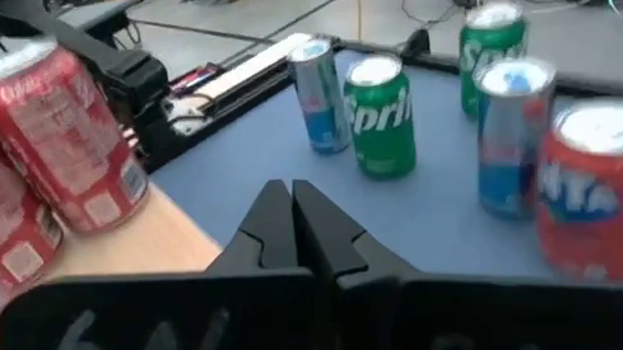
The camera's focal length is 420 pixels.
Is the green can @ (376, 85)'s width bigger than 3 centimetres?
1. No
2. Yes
2. Yes
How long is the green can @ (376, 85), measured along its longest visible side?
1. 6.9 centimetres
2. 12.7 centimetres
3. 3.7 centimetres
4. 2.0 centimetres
2. 12.7 centimetres
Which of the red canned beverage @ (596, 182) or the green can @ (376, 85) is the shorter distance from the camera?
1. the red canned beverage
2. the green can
1. the red canned beverage
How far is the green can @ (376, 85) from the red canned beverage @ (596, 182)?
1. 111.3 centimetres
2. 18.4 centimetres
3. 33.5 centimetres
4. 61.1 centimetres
2. 18.4 centimetres
